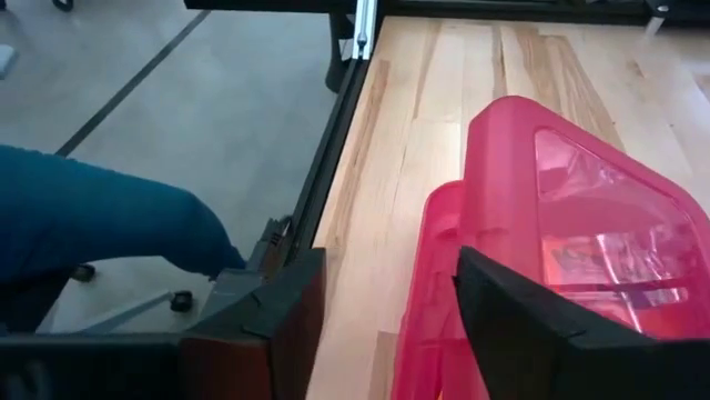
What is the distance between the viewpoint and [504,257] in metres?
0.123

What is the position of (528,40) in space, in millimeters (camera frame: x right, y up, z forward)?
(183, 172, 382)

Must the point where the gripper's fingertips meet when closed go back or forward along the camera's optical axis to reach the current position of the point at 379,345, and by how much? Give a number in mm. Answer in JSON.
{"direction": "forward", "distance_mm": 103}

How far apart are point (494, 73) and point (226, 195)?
3.312 feet

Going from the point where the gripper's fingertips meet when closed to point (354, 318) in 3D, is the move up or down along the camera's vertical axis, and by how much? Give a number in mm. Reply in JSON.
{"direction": "down", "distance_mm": 54}

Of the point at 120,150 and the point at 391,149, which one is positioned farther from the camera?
the point at 120,150

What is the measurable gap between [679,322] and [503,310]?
0.616 feet

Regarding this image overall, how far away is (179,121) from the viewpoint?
1454 millimetres

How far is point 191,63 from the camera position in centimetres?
172.0

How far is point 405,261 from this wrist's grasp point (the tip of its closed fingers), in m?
0.138

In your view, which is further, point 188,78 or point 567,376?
point 188,78

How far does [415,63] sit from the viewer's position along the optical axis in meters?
0.376

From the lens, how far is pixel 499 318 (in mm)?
78

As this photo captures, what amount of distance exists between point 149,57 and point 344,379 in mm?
2053

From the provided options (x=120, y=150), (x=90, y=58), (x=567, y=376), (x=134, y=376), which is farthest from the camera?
(x=90, y=58)

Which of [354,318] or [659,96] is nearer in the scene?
[354,318]

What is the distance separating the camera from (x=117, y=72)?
1.719 m

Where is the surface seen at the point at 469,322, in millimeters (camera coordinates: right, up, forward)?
(29, -31, 93)

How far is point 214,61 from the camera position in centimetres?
171.3

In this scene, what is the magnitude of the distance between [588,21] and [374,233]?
35.8 cm

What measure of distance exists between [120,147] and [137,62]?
62.1 cm

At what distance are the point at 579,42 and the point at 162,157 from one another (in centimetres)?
135.3

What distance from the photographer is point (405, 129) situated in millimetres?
321

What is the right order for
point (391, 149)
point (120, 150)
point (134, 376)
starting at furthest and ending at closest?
point (120, 150)
point (391, 149)
point (134, 376)

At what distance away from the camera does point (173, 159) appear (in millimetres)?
1316

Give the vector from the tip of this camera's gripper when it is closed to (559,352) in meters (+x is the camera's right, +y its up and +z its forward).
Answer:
(0.023, -0.006, -0.051)

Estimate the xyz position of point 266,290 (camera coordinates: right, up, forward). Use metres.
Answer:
(-0.019, -0.019, 0.075)
